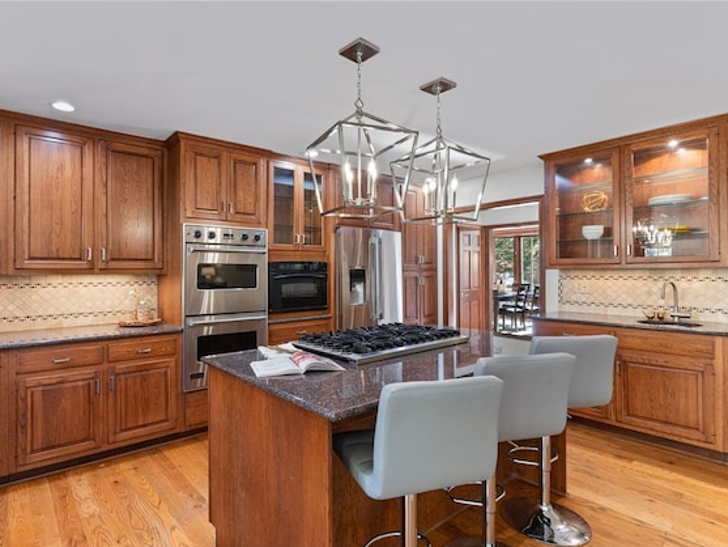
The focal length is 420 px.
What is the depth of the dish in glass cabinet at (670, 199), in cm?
340.0
